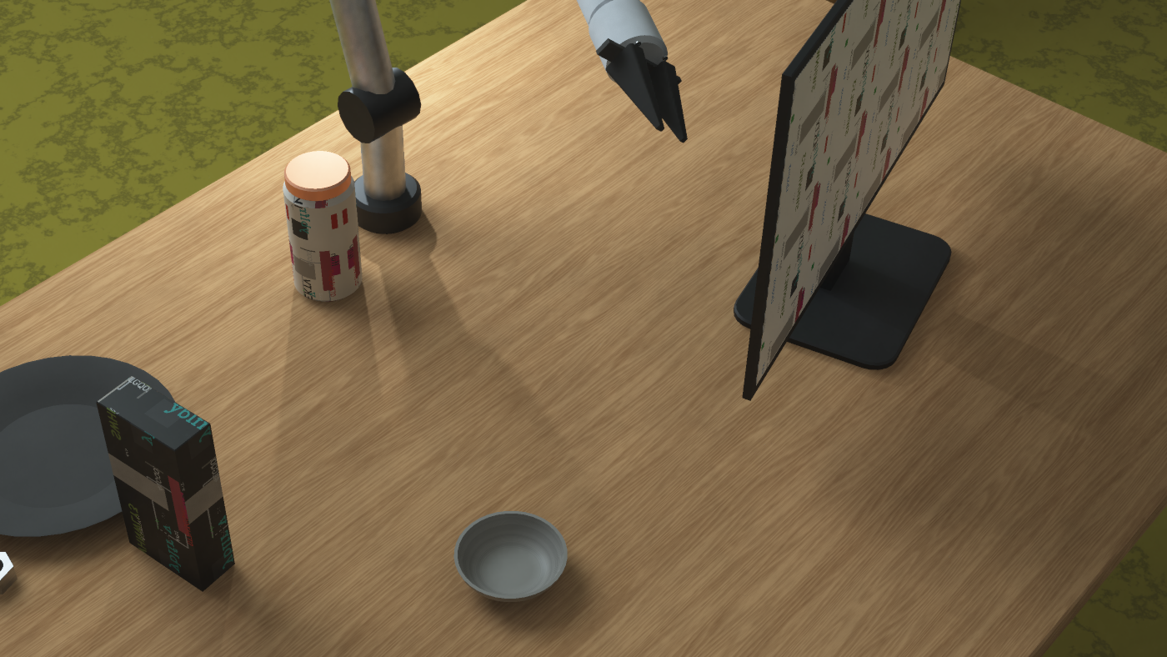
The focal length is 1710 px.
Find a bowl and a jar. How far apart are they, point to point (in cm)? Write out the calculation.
Bowl: at (510, 555), depth ≈ 147.4 cm
Jar: at (323, 226), depth ≈ 164.1 cm
Offset in the image plane ≈ 34.7 cm
Depth offset = 164.1 − 147.4 = 16.7 cm
Distance = √(offset in the image plane² + depth offset²) = √(34.7² + 16.7²) = 38.5 cm
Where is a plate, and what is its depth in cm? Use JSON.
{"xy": [58, 443], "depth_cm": 155.7}
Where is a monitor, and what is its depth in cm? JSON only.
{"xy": [833, 183], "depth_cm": 153.2}
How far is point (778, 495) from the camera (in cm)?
153.8
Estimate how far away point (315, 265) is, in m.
1.674
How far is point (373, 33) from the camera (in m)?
1.668
